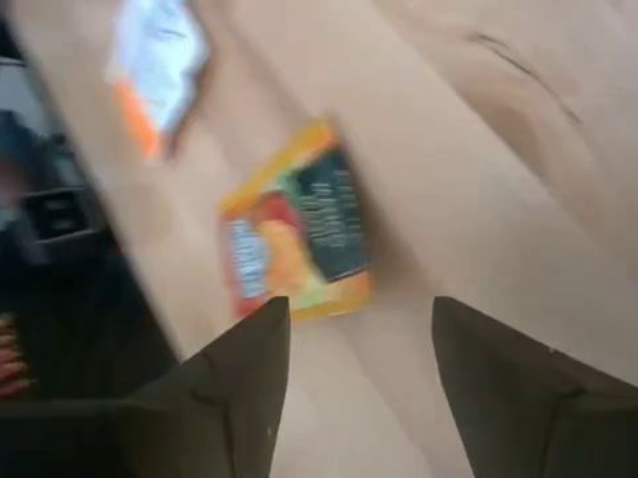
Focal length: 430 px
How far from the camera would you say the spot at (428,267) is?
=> 12.4 centimeters
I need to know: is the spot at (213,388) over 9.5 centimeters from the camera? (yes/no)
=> no
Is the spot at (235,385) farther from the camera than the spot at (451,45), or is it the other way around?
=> the spot at (451,45)
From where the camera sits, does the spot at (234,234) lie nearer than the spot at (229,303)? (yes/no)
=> yes
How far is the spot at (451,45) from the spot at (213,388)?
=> 9.4 centimeters
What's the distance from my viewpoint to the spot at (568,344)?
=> 10.0 centimeters
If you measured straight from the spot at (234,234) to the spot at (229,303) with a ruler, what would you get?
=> 4.6 centimeters
